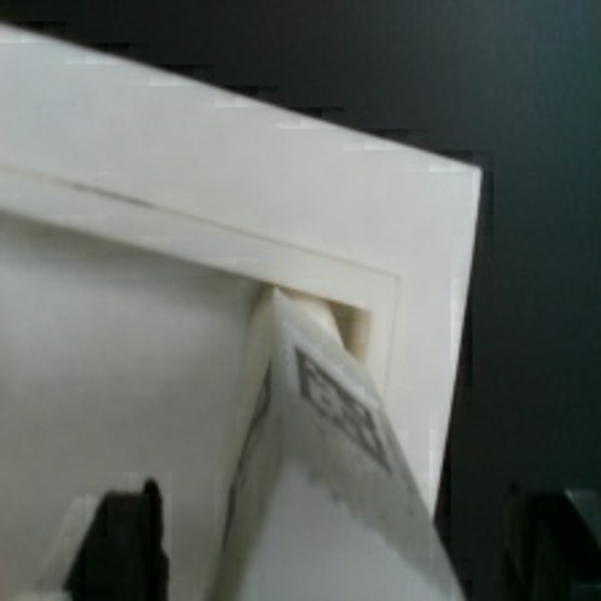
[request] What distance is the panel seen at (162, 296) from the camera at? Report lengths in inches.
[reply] 5.5 inches
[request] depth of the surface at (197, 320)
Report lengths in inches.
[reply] 5.6 inches
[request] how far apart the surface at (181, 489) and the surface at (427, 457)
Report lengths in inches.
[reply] 3.3 inches
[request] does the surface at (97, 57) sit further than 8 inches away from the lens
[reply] no
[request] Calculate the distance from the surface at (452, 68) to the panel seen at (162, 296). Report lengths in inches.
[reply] 4.1 inches
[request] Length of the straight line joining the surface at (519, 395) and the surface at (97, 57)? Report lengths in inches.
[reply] 6.0 inches
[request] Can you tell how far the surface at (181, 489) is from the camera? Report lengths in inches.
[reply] 5.8 inches
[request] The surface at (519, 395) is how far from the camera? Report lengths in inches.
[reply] 6.3 inches
